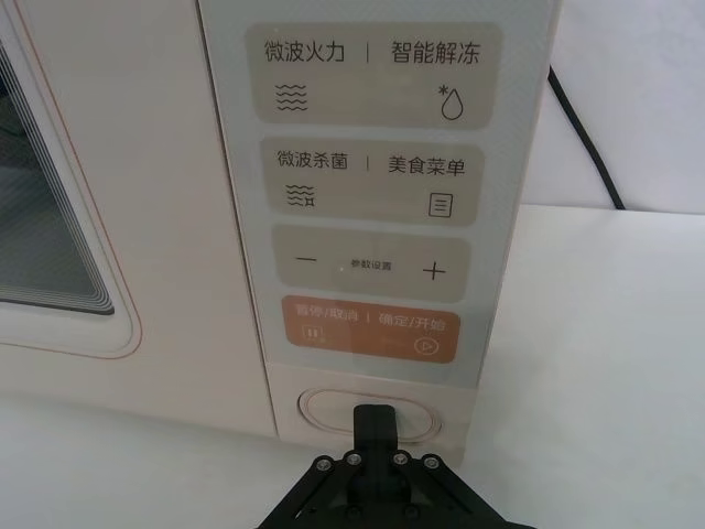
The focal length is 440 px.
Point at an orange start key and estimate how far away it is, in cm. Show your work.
Location: (370, 327)
Edges: (284, 320), (457, 339)
Apparent span = sqrt((457 - 284)^2 + (339 - 320)^2) = 174 px
True span: about 5.9 cm
Depth = focal length * true span / apparent span = 440 * 5.9 / 174 = 14.9 cm
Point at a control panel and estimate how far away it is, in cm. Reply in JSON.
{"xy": [370, 197], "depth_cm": 11.9}
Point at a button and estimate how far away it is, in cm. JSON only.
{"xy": [331, 410], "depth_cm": 17.4}
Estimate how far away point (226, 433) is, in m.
0.216
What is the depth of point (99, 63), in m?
0.113
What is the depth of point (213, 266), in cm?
14.3
